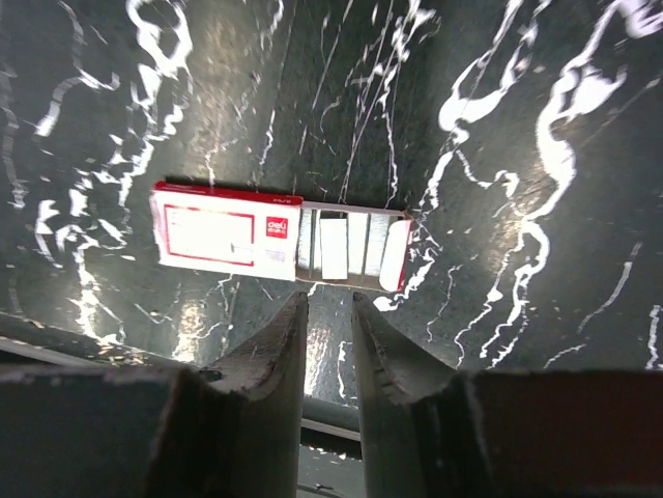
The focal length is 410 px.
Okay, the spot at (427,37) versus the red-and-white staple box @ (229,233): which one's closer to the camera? Of the spot at (427,37) and the red-and-white staple box @ (229,233), the camera is closer to the spot at (427,37).
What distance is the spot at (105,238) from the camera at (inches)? The estimated depth of the spot at (105,238) from the camera is 8 inches.
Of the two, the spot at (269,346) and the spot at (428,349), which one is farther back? Measured from the camera, the farther of the spot at (269,346) and the spot at (428,349) is the spot at (428,349).
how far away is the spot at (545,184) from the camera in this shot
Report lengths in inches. The spot at (545,184) lies at roughly 7 inches from the camera.
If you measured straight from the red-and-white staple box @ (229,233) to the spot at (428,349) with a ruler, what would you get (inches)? The red-and-white staple box @ (229,233) and the spot at (428,349) are 5 inches apart.
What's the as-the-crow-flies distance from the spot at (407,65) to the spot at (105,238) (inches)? A straight line from the spot at (407,65) to the spot at (105,238) would be 7 inches long.
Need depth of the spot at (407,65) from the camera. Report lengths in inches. The distance between the lens and the spot at (407,65) is 6 inches.
